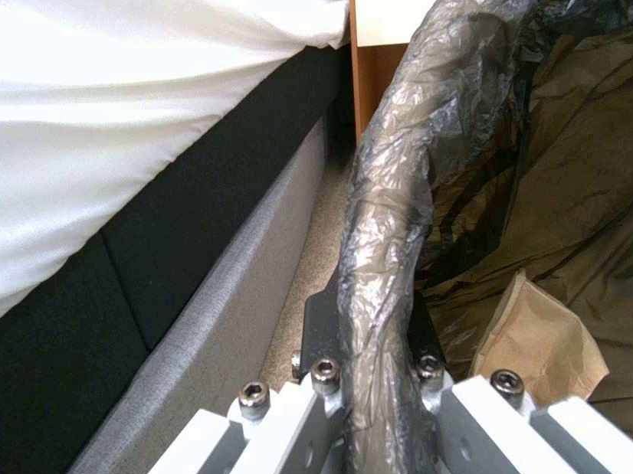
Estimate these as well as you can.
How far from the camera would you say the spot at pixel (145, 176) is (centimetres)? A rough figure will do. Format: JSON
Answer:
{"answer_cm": 37}
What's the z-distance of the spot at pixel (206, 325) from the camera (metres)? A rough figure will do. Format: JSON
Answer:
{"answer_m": 0.44}
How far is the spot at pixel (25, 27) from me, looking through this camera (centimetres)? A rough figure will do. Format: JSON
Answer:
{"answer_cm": 27}
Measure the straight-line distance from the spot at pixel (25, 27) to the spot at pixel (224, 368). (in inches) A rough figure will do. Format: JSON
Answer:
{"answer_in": 13}
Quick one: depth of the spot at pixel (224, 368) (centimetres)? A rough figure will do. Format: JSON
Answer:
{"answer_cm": 48}
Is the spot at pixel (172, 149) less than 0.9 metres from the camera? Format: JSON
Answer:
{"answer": true}
